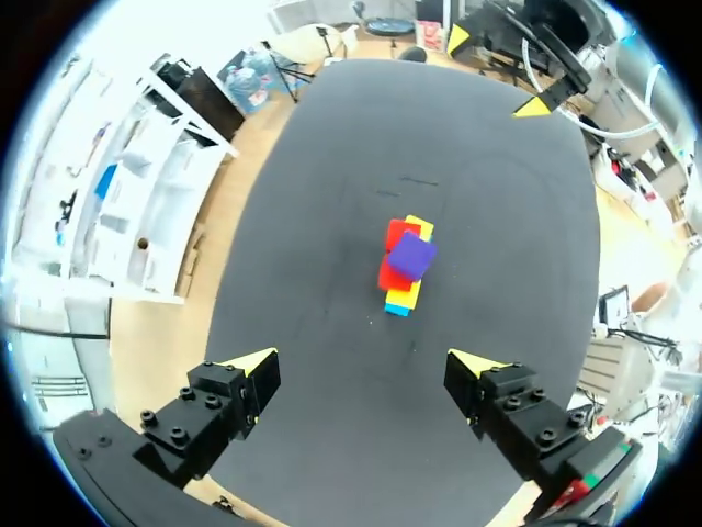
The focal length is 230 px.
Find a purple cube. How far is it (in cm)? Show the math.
Pixel: (410, 258)
Opposite edges: (394, 246), (428, 265)
Apparent span = √((428 − 394)² + (265 − 246)²) = 39 px
Actual span ≈ 3.2 cm
Distance = focal length × actual span ÷ apparent span = 230 × 3.2 ÷ 39 = 18.9 cm
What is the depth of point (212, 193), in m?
1.360
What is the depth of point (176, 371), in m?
1.194
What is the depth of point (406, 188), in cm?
34.1
